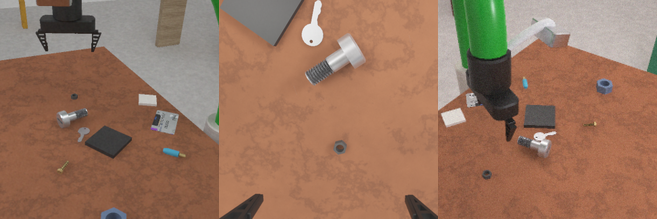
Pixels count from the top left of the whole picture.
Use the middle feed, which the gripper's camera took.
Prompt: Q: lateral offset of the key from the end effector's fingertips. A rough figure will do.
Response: left: 3 centimetres

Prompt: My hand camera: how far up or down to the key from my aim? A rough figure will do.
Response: up: 13 centimetres

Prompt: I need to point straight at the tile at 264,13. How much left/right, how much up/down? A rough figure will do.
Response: left: 9 centimetres / up: 15 centimetres

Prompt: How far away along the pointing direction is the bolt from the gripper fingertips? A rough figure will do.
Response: 11 centimetres

